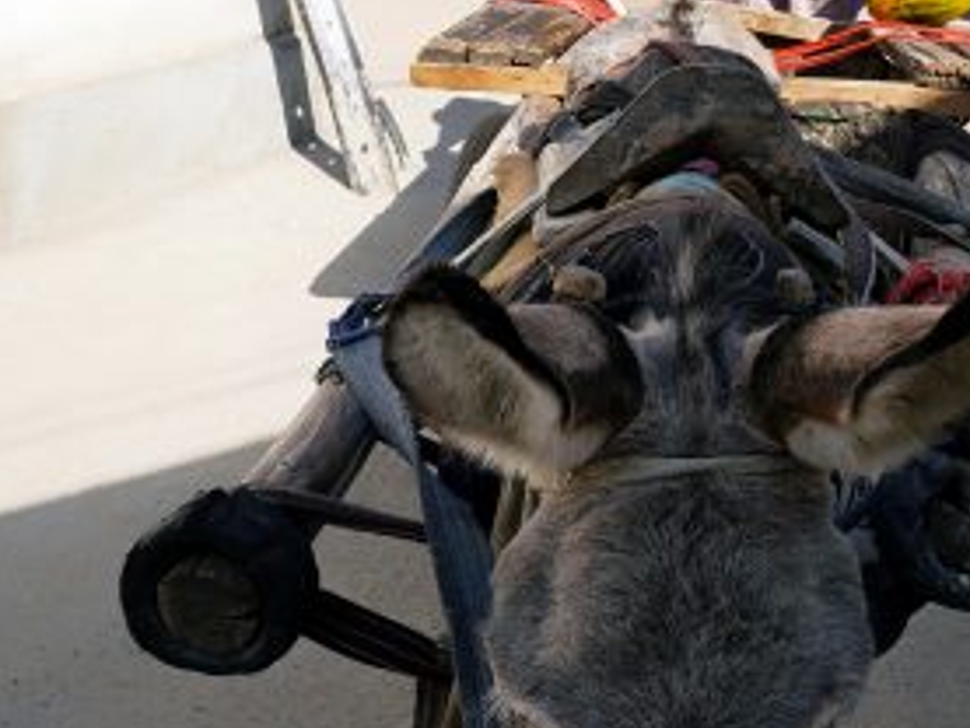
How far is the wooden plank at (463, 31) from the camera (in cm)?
392.2
